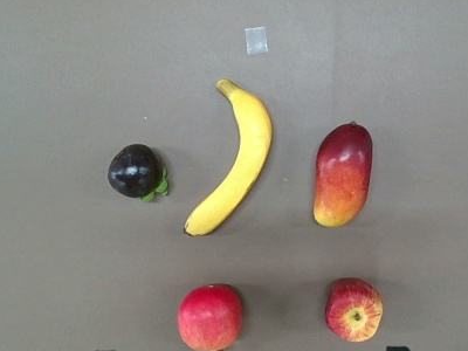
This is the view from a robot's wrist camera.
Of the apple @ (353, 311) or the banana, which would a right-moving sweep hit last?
The apple.
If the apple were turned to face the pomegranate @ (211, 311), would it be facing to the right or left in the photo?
Left.
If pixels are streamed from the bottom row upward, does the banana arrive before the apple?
No.
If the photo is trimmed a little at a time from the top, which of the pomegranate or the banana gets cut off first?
The banana.
